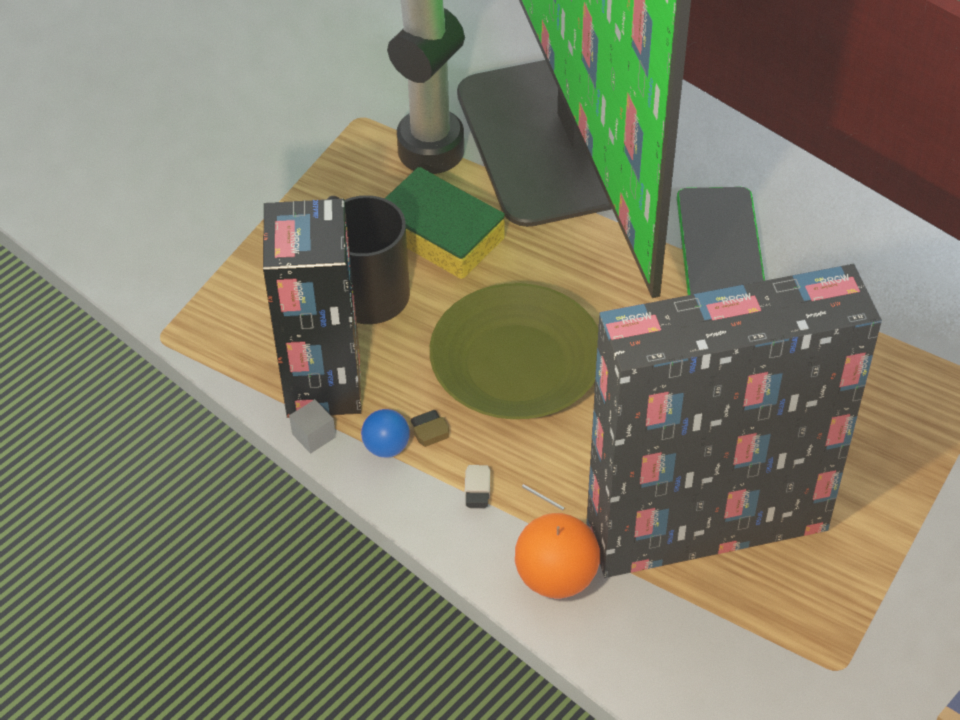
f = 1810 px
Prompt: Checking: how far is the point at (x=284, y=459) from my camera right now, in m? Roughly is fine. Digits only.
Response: 1.6

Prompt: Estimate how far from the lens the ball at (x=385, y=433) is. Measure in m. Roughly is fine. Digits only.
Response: 1.6

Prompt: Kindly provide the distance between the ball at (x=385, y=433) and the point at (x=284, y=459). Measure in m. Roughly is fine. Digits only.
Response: 0.1

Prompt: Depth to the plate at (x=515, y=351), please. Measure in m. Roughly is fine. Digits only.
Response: 1.7

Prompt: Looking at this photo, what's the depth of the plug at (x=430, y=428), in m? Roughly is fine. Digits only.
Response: 1.6

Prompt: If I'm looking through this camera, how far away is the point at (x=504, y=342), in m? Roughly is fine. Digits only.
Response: 1.7

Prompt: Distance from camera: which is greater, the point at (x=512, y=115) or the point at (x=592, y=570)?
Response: point at (x=512, y=115)

